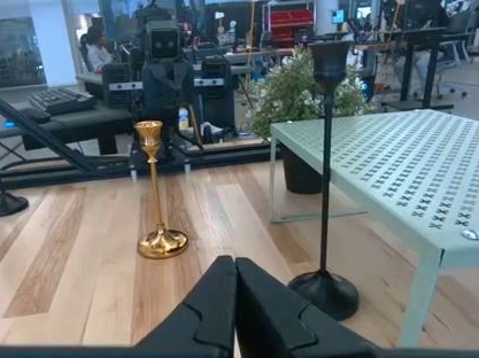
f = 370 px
Would a 54 cm advance of the TCP along its approach vector fall short of the gold candle stick holder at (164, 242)? Write 1 for yes and 0 for no. Answer: 0
How much lateral travel brings the tool tip in line with the gold candle stick holder? Answer: Left by 5 cm.
